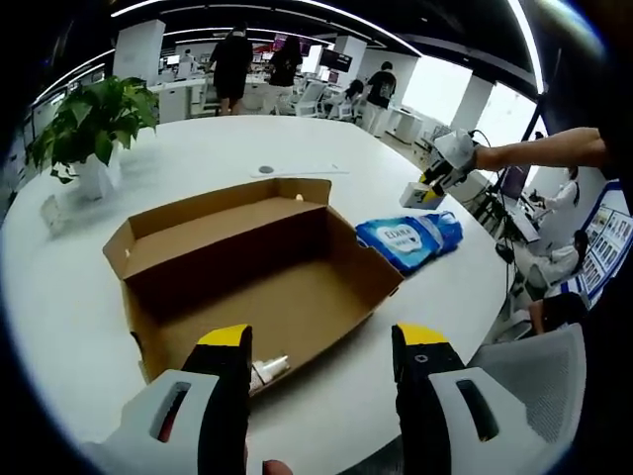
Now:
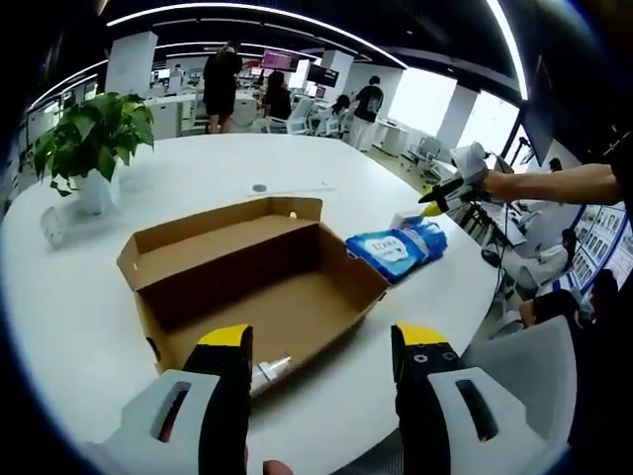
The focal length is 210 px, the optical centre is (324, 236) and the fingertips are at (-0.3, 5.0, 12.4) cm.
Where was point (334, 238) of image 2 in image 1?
[343, 224]
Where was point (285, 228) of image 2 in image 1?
[290, 211]
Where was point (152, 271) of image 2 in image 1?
[143, 258]
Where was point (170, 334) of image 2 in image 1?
[163, 326]
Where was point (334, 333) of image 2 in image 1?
[341, 330]
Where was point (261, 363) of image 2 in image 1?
[256, 363]
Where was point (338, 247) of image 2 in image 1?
[348, 234]
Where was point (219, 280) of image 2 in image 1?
[215, 268]
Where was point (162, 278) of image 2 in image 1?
[153, 265]
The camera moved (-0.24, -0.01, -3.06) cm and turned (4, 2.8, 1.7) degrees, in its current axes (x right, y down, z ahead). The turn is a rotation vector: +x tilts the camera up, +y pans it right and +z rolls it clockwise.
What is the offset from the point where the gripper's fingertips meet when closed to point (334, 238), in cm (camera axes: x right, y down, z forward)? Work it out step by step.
In image 1: (343, 224)
Lens distortion: small
Without the rotation = (343, 224) rotated by (-4, -2.8, -1.7) degrees = (333, 238)
Shift in x = 333 − 334 = -1 px, too small to triangulate
Depth ≈ 32.2 cm
Right of the camera ≈ 1.7 cm
Down from the camera ≈ 0.4 cm
From the fingertips = (right, down, depth) − fingertips = (1.7, 0.4, 32.2) − (-0.3, 5.0, 12.4) = (2.0, -4.6, 19.8) cm
If I closed now, would that point be between the fingertips? no
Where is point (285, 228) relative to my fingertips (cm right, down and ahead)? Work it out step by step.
In image 1: (290, 211)
Lens distortion: small
Without the rotation = (290, 211) rotated by (-4, -2.8, -1.7) degrees = (279, 227)
Shift in x = 279 − 285 = -6 px, too small to triangulate
Depth ≈ 32.4 cm
Right of the camera = (x − centre x) × depth / focal length = (285 − 324) × 32.4 / 210 = -6.0 cm
Down from the camera = (y − centre y) × depth / focal length = (228 − 236) × 32.4 / 210 = -1.2 cm
From the fingertips = (right, down, depth) − fingertips = (-6.0, -1.2, 32.4) − (-0.3, 5.0, 12.4) = (-5.7, -6.2, 20.0) cm
If I closed now, would that point be between the fingertips? no
